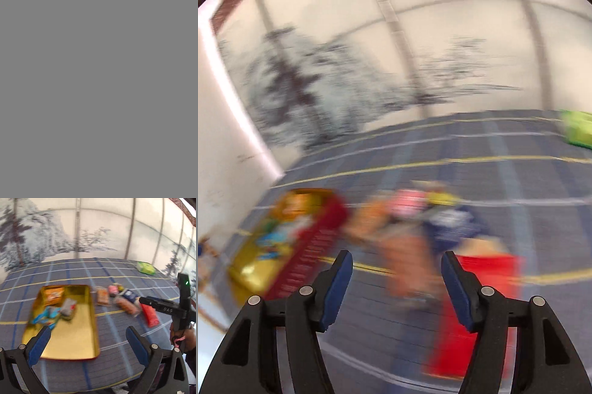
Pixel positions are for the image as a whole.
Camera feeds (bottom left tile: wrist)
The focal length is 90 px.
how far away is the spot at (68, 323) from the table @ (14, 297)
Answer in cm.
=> 29.3 cm
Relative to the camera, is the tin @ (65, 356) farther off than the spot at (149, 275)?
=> no
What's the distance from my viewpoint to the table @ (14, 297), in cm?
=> 28.4 cm
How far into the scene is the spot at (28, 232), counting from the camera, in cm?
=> 42.5 cm
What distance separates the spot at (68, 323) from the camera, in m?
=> 0.255 m
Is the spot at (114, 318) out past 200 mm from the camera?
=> yes
